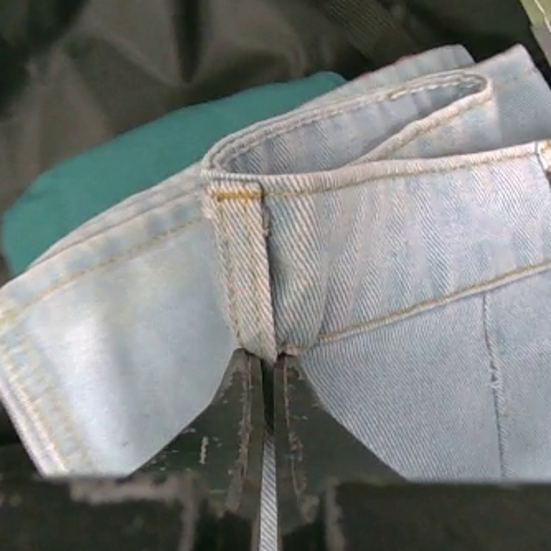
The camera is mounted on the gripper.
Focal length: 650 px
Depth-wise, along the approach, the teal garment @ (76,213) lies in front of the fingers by 9.7 cm.
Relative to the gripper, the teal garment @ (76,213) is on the left.
